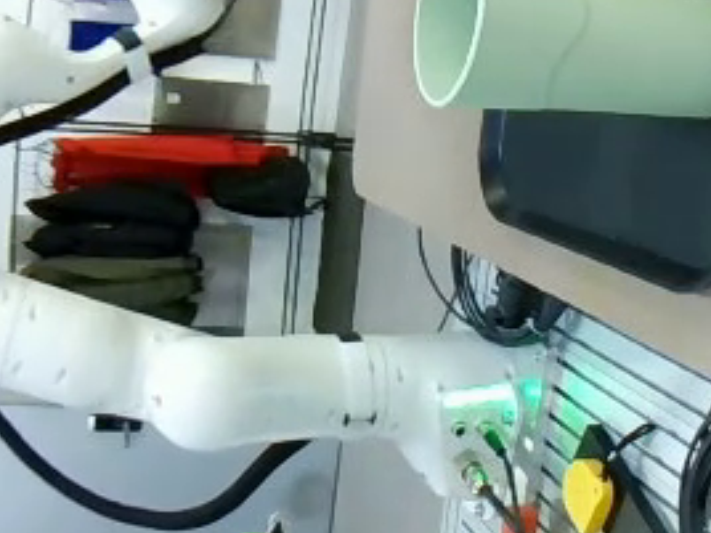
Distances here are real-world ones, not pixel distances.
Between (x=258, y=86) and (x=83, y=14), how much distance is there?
2.880ft

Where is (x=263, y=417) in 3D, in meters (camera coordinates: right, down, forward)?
(-0.092, 0.147, 0.934)

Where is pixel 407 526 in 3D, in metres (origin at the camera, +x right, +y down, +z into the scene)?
(0.188, 1.038, 3.746)

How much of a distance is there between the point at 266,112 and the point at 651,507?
12.515ft

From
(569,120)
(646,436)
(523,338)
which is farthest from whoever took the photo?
(523,338)

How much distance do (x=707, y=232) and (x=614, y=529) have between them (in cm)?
40.5

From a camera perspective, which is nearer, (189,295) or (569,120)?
(569,120)

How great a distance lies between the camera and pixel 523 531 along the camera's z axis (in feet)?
2.994

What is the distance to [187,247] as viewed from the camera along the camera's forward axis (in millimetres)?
4258

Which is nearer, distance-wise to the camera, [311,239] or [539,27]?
[539,27]

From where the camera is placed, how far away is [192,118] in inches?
170.71

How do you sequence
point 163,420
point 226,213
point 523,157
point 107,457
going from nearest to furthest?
point 523,157
point 163,420
point 107,457
point 226,213

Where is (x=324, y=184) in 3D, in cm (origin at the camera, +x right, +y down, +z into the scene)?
(-14.7, -38.1, 445.9)

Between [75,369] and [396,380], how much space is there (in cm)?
32.2

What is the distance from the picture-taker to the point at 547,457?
947mm

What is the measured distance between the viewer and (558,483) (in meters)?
0.921

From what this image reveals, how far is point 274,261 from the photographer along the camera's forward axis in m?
4.574

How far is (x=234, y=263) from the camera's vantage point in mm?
4529

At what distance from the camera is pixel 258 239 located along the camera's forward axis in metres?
4.539

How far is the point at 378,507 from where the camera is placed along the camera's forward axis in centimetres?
405.6

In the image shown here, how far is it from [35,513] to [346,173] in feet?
7.582

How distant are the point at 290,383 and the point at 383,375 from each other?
0.324 feet

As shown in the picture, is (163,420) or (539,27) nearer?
(539,27)
